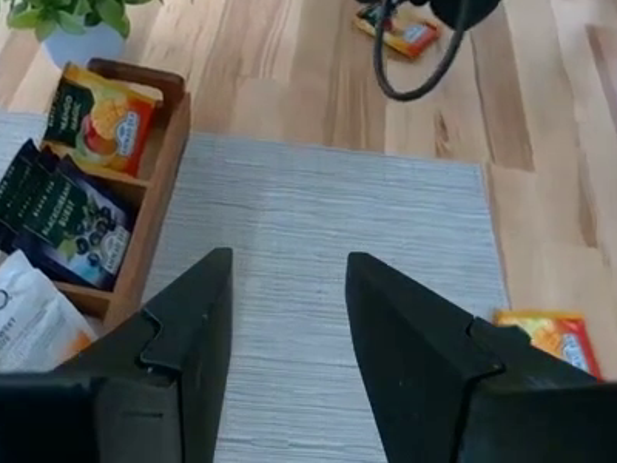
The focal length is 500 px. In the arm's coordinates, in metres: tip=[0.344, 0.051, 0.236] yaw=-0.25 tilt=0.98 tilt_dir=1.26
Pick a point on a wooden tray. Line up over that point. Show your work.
Wooden tray: pixel (162, 156)
Spot straight below the gripper: (239, 451)
Error right in the picture ≈ -0.058 m
Error up in the picture ≈ 0.168 m
Picture right, in the arm's axes = (cos(yaw), sin(yaw)) = (cos(-0.25), sin(-0.25)) = (0.969, -0.247)
Picture up, in the arm's axes = (-sin(yaw), cos(yaw)) = (0.247, 0.969)
Move = error right · picture right + error up · picture up = -0.058 · (0.969, -0.247) + 0.168 · (0.247, 0.969) = (-0.015, 0.177) m
Goal = tip + move = (0.344, 0.051) + (-0.015, 0.177) = (0.329, 0.228) m
Length of the move = √((-0.015)² + 0.177²) = 0.178 m
Lined up before moving (within 0.02 m)? 0.178 ≥ 0.02, so no
